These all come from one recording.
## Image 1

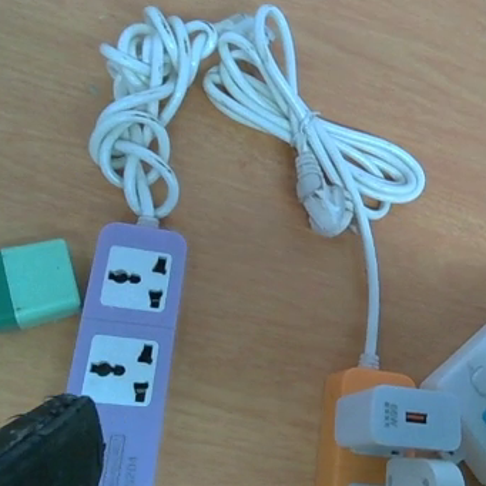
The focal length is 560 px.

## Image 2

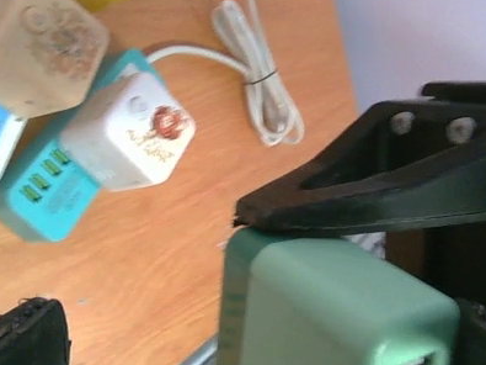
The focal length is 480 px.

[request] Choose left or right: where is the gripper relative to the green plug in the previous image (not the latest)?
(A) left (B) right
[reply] B
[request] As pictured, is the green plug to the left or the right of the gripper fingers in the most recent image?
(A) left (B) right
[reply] B
